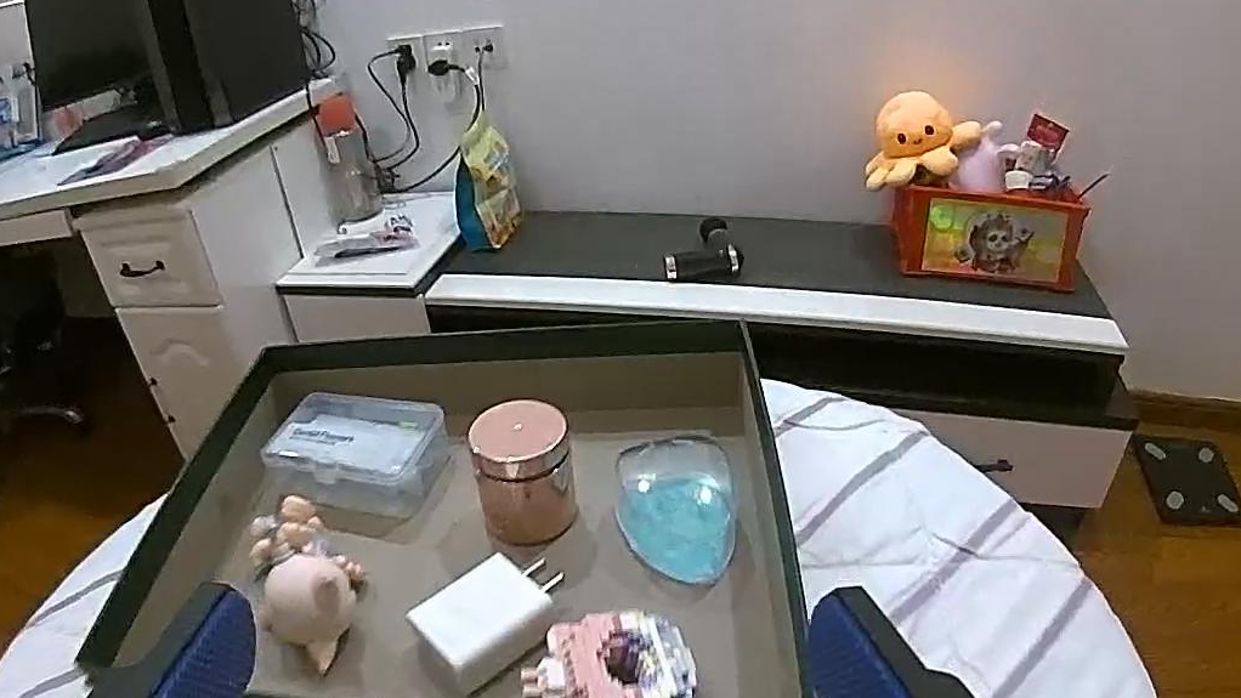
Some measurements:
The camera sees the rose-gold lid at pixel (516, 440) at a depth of 33cm.
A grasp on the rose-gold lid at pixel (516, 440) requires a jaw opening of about 4cm.
